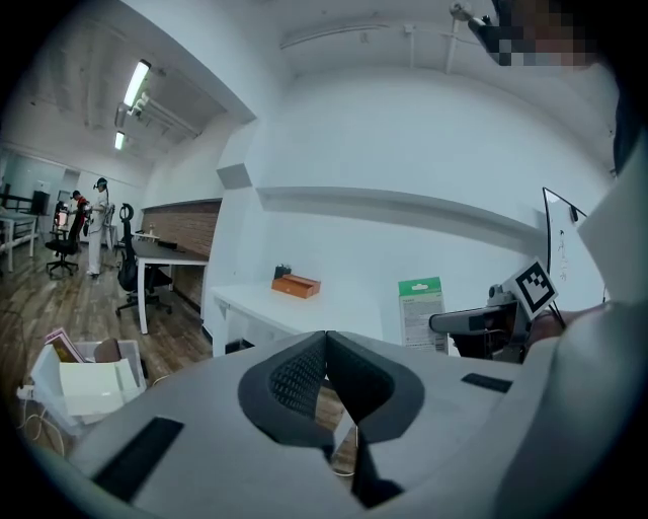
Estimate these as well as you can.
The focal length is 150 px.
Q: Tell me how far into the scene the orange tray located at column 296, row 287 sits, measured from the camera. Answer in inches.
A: 36.3 inches
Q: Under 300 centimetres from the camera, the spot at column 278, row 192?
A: Yes
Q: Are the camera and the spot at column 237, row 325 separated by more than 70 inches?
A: No
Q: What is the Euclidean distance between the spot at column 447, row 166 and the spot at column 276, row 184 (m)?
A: 1.284 metres
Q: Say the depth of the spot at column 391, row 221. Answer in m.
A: 1.045 metres
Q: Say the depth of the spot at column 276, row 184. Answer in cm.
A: 115.8 centimetres
